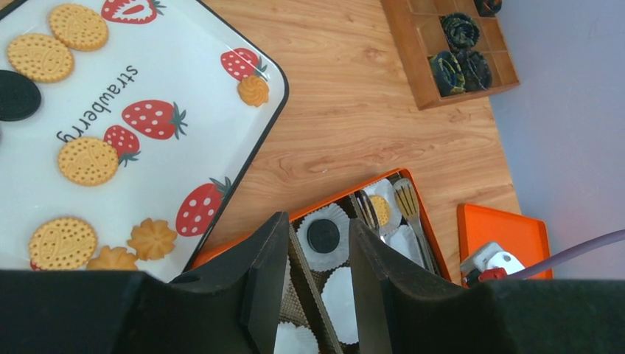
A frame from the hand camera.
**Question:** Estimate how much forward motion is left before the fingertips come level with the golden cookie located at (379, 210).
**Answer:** Approx. 19.2 centimeters

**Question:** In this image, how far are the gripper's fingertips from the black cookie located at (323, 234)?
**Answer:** Approx. 27.6 centimeters

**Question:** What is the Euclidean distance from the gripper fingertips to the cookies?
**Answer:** Approx. 27.2 centimeters

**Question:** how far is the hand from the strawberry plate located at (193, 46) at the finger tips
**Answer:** Approx. 34.0 centimeters

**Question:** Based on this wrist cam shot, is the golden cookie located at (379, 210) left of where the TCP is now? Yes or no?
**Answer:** No

